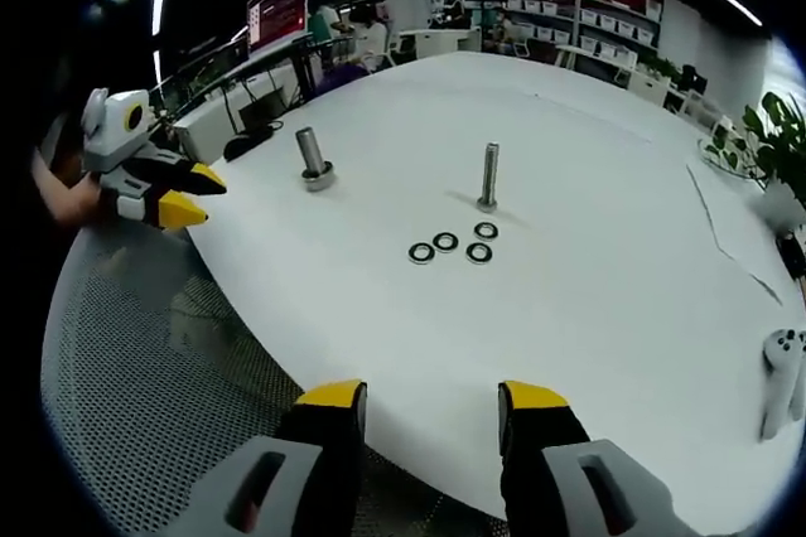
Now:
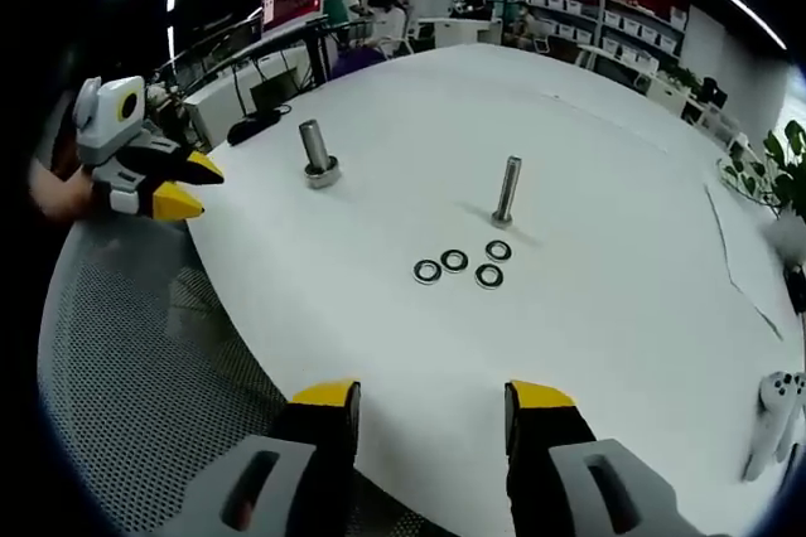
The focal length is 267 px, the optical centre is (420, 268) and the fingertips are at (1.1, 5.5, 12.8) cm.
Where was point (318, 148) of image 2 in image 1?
[314, 153]
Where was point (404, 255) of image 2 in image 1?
[398, 241]
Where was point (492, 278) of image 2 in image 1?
[482, 254]
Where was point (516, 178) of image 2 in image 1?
[495, 163]
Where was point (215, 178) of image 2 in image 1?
[217, 188]
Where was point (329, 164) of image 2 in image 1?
[325, 168]
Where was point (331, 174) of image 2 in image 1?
[326, 177]
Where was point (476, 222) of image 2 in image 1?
[463, 207]
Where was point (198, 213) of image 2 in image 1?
[202, 220]
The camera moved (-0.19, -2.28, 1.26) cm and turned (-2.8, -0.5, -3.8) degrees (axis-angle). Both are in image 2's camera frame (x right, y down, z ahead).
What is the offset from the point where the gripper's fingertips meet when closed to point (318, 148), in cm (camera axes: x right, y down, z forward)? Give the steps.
In image 1: (314, 153)
Lens distortion: too large to triangulate
Estimated depth: about 21.9 cm
Right of the camera: about -9.6 cm
Down from the camera: about -11.3 cm
From the fingertips = (right, down, depth) - fingertips = (-9.6, -11.3, 21.9) - (1.1, 5.5, 12.8) = (-10.7, -16.8, 9.1) cm
Between the fingers? no
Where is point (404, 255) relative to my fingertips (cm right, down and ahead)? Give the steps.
In image 1: (398, 241)
Lens distortion: small
Without the rotation = (398, 241) rotated by (2.8, 0.5, 3.8) degrees = (402, 226)
Disparity in y = 226 - 255 = -29 px
Pixels from centre = 226 - 268 = -42 px
Depth = (focal length * move down - pixels from centre * move ahead) / disparity = (267 * (-2.28) - (-42) * 1.26) / (-29) = (-608.76 - (-52.92)) / (-29) = -555.84 / (-29) = 19.2 cm
Right of the camera = (x - centre x) * depth / focal length = (404 - 420) * 19.2 / 267 = -1.2 cm
Down from the camera = (y - centre y) * depth / focal length = (255 - 268) * 19.2 / 267 = -0.9 cm
From the fingertips = (right, down, depth) - fingertips = (-1.2, -0.9, 19.2) - (1.1, 5.5, 12.8) = (-2.3, -6.4, 6.4) cm
Between the fingers? no
